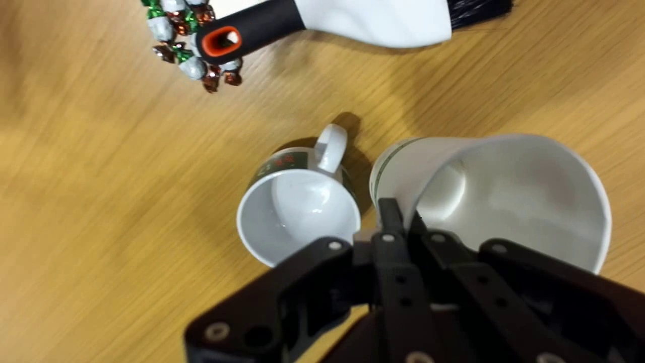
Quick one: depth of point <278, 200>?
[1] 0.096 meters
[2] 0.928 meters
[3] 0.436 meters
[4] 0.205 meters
3

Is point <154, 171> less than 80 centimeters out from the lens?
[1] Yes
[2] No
1

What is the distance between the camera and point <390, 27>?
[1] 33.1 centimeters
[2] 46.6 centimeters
1

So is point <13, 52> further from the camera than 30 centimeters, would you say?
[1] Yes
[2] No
1

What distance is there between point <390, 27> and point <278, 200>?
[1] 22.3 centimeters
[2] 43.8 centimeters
1

